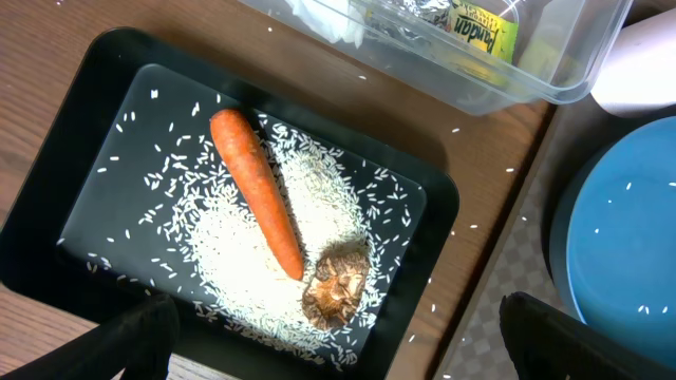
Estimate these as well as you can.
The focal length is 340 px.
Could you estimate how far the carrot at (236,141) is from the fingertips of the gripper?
17.6 centimeters
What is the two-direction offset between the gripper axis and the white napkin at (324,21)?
1.1 centimeters to the left, then 7.3 centimeters up
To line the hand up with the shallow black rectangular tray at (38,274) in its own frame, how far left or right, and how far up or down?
21.6 centimeters to the left, then 8.9 centimeters down
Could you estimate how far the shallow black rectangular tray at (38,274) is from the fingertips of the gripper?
26.3 centimeters
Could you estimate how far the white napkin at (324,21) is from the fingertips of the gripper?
20.8 centimeters
